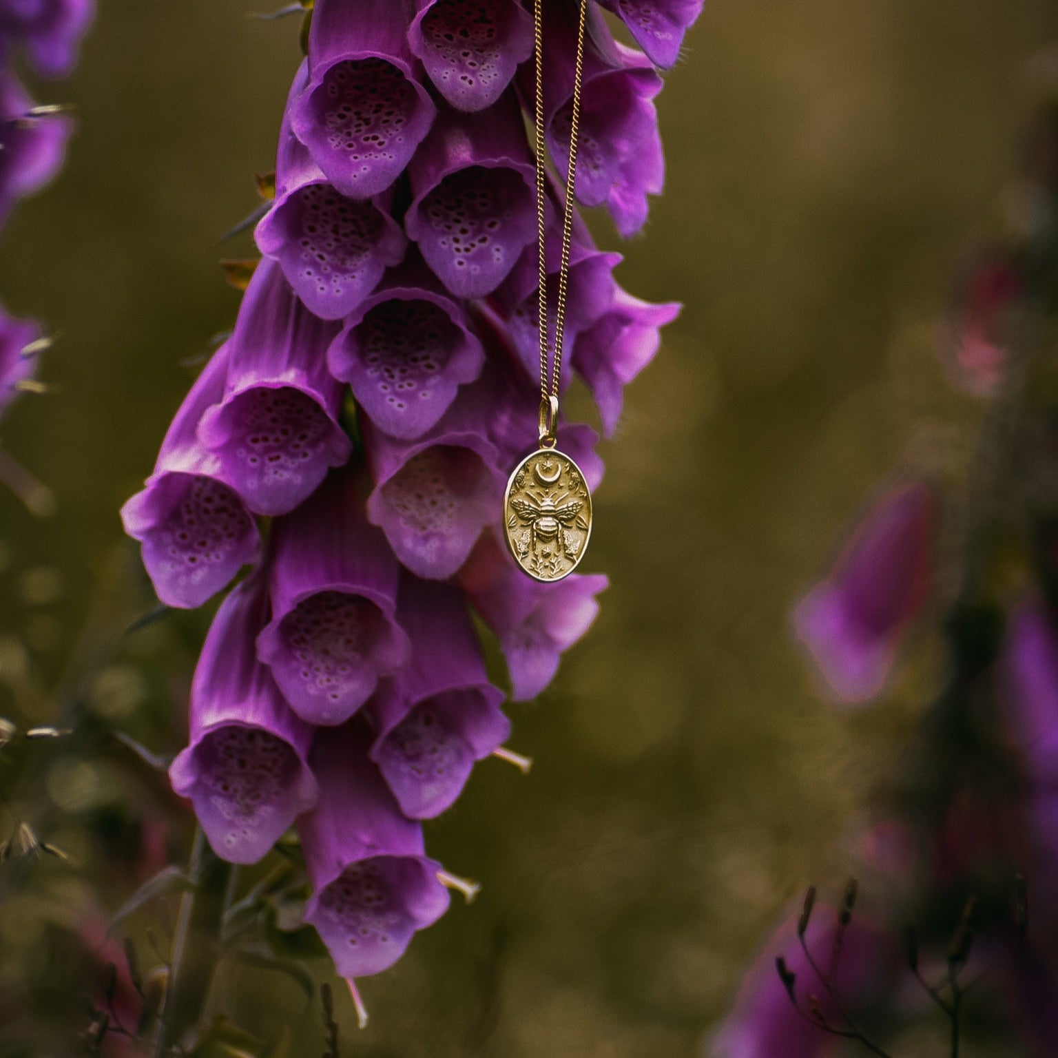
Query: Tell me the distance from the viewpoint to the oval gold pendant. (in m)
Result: 0.290
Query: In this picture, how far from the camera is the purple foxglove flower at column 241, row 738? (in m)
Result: 0.291
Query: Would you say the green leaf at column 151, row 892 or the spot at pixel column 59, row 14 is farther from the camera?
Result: spot at pixel column 59, row 14
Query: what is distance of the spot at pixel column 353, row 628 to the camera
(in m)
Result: 0.290
